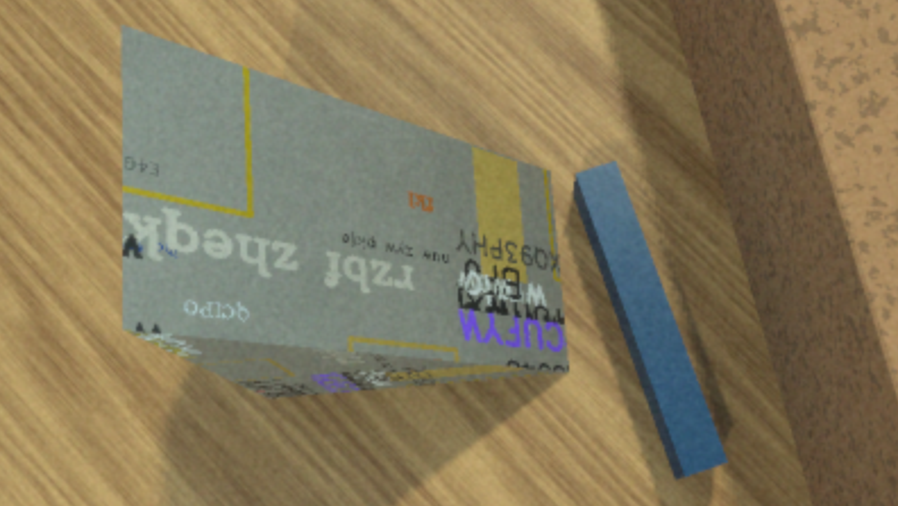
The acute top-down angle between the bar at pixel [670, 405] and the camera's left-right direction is 72°.
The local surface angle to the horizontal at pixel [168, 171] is 52°.
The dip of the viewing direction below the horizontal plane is 75°.
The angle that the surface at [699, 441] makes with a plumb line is 90°.
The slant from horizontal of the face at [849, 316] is 90°.
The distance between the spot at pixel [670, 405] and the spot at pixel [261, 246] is 12 centimetres.
